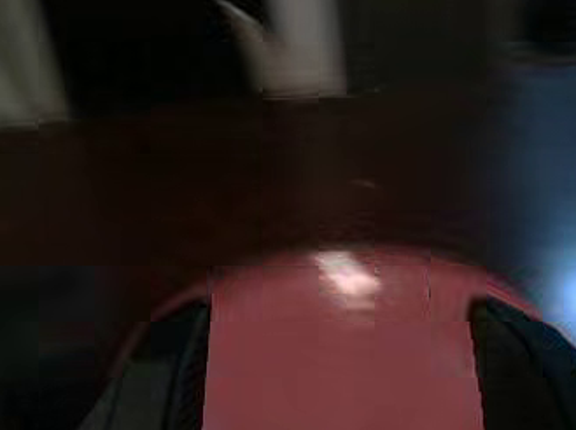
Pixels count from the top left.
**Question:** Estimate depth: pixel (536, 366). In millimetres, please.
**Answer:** 84

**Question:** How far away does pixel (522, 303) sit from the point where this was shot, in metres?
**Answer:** 0.335

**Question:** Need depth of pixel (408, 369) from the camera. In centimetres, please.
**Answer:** 30.5

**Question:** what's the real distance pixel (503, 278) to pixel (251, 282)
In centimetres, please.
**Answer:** 13.3

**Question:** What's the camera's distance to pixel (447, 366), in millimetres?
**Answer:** 305

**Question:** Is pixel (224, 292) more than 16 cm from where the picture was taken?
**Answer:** yes

